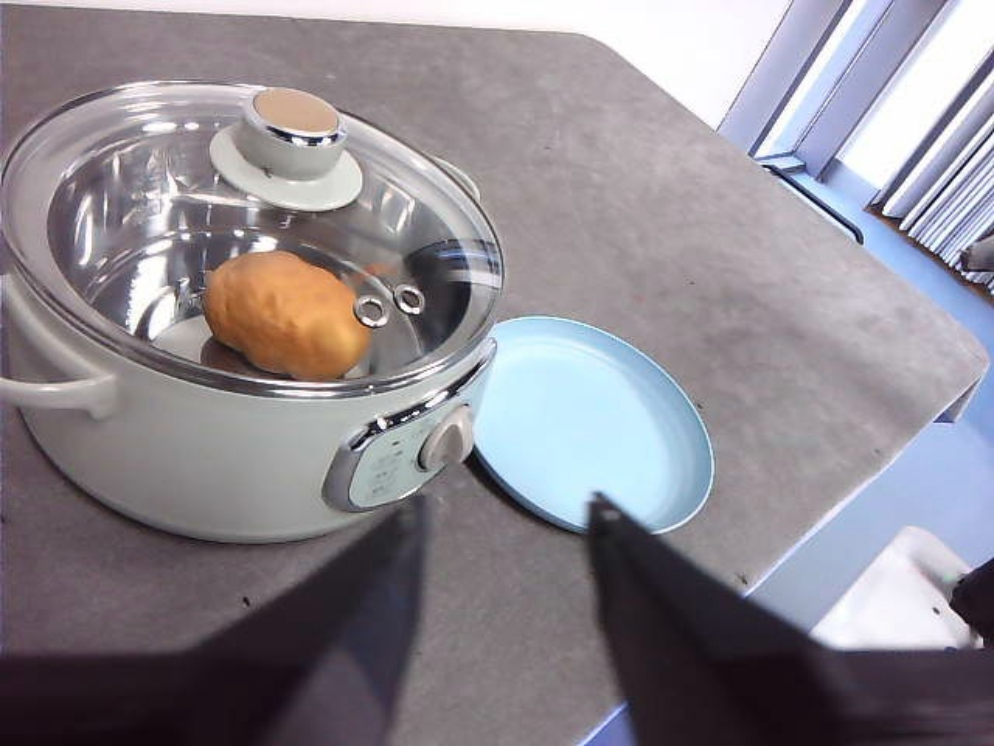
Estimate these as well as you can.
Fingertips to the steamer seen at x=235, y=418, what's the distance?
19.4cm

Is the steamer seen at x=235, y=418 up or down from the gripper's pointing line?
down

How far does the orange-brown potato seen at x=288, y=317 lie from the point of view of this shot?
35.7cm

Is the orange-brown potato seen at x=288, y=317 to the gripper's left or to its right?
left

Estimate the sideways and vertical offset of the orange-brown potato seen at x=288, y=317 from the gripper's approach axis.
left by 11.1cm, down by 2.7cm

